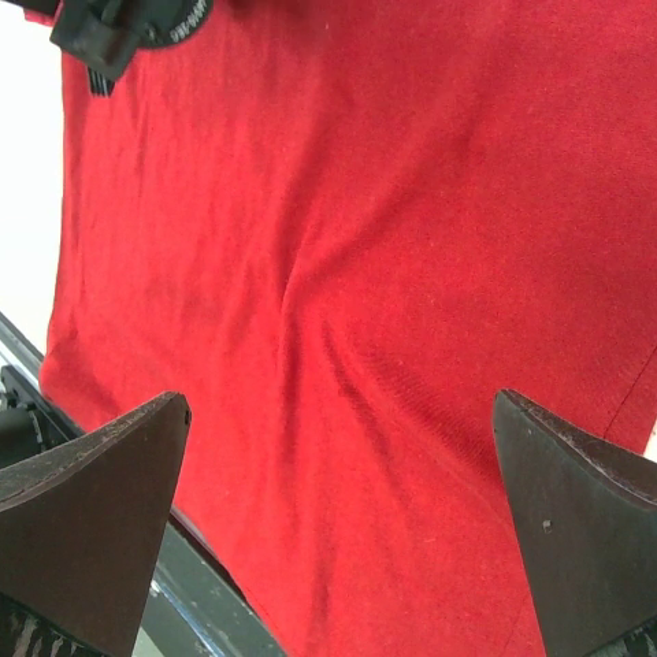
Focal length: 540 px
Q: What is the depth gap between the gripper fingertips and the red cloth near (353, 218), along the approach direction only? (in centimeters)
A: 13.4 centimeters
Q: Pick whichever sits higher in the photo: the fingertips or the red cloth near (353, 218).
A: the red cloth near (353, 218)
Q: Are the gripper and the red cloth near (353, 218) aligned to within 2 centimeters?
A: no
